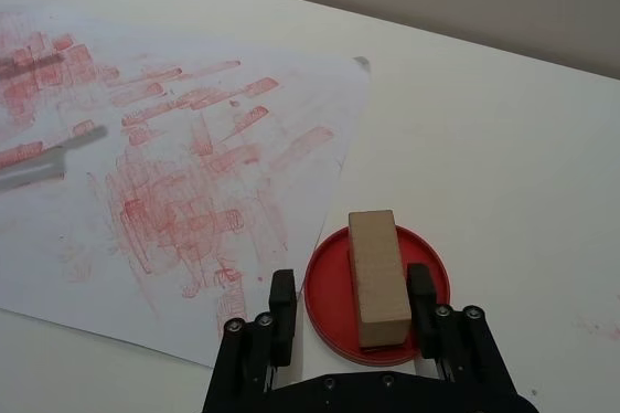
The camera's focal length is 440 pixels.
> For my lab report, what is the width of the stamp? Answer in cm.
~2.0 centimeters
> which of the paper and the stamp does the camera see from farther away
the paper
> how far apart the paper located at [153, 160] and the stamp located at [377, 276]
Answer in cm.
~15.2 centimeters
